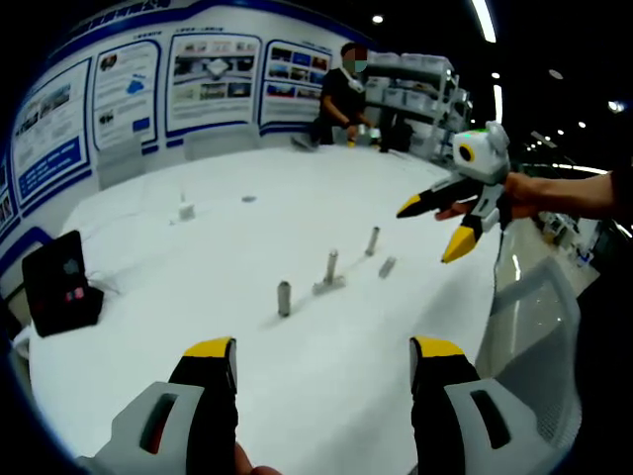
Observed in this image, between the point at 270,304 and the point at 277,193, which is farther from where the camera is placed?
the point at 277,193

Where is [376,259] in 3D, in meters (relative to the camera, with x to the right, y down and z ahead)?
(0.106, 0.032, 0.383)

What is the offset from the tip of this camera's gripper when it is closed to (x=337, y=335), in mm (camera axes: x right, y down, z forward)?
(19, 59, 132)

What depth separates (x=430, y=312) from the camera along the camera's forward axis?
28.7cm

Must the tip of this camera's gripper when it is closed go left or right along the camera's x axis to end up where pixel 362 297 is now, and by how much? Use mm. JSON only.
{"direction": "right", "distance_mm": 61}

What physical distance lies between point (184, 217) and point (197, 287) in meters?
0.206

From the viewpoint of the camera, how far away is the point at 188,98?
130.3 centimetres

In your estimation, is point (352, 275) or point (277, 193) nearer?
point (352, 275)

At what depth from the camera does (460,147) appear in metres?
0.208

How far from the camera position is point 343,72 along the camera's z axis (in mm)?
1200

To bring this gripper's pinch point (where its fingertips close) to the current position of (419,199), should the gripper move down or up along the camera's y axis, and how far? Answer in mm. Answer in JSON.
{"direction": "up", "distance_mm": 123}

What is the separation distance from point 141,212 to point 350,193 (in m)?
0.627

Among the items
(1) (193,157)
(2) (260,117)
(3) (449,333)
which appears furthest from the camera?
(2) (260,117)

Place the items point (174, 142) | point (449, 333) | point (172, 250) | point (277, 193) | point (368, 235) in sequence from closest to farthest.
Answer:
point (449, 333) < point (172, 250) < point (368, 235) < point (277, 193) < point (174, 142)

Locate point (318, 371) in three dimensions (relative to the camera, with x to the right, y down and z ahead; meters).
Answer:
(-0.001, 0.145, 0.205)

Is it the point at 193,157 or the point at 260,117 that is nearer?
the point at 193,157

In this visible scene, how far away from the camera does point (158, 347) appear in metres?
0.182

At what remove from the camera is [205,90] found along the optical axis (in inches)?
53.85

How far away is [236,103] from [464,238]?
7.468 ft

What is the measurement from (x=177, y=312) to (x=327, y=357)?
0.694 feet

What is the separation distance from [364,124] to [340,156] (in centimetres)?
62.6

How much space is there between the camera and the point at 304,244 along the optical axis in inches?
15.50

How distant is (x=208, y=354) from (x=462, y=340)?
0.331 meters

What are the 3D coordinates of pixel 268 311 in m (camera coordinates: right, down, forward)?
(-0.069, 0.092, 0.265)

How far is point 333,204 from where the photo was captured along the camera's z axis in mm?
555

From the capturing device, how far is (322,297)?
29.7 cm

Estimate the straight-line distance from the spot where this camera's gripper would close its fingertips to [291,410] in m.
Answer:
0.127
